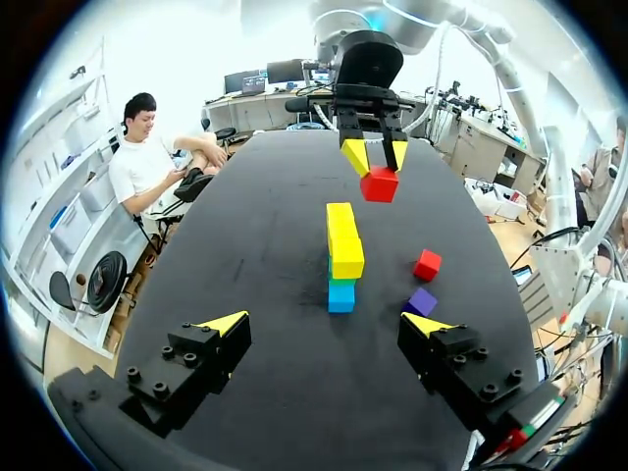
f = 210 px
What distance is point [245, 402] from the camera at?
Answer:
That's 6.5 inches.
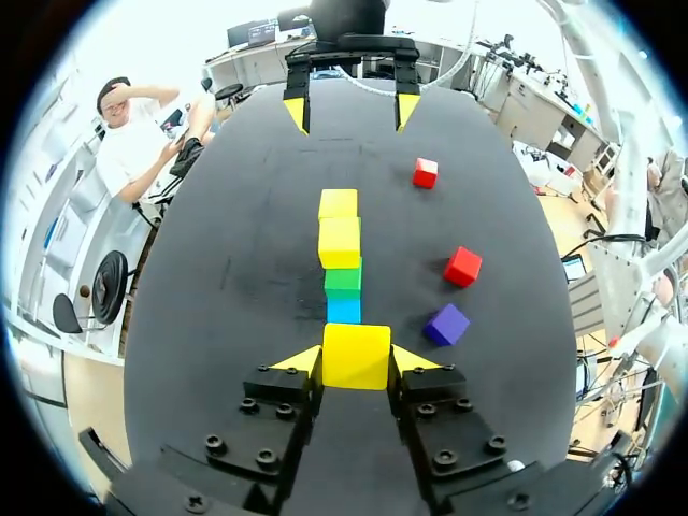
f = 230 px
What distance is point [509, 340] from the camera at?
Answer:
That's 8.4 inches.
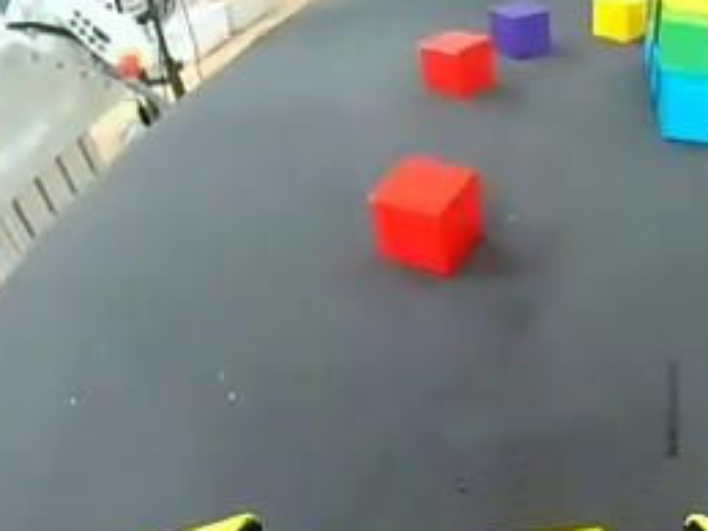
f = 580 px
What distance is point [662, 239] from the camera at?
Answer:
That's 8.1 inches.
